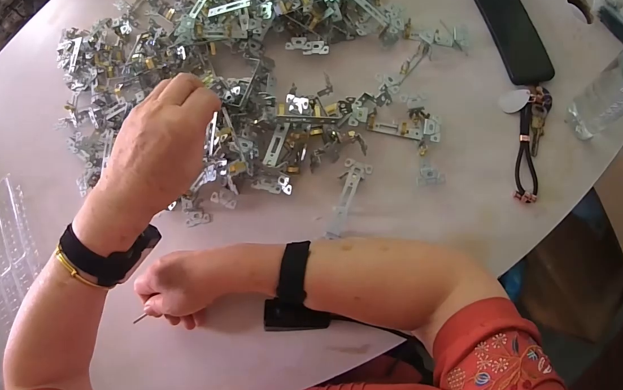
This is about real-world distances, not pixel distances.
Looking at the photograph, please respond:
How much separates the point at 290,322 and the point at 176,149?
21.1cm

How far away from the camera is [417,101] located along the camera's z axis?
378 mm

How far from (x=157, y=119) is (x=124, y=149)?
3.8cm

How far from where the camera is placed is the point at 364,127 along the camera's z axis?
0.396 m

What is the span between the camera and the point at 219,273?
31.9 centimetres

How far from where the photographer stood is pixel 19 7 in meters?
1.556

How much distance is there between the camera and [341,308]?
0.319m

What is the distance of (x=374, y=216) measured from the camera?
1.265ft

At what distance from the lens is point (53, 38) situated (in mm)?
519

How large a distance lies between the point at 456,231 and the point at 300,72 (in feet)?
0.871

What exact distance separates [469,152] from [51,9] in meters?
0.863

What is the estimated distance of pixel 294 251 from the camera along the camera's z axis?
328mm

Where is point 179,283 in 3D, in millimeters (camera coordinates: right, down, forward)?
(-128, 91, 322)

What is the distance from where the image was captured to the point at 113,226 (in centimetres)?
24.3

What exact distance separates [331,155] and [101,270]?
27.3 centimetres

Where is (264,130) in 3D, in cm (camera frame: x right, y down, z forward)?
(-5.3, -7.2, 38.8)

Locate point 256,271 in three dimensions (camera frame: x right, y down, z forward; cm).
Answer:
(-4.9, 7.1, 31.7)
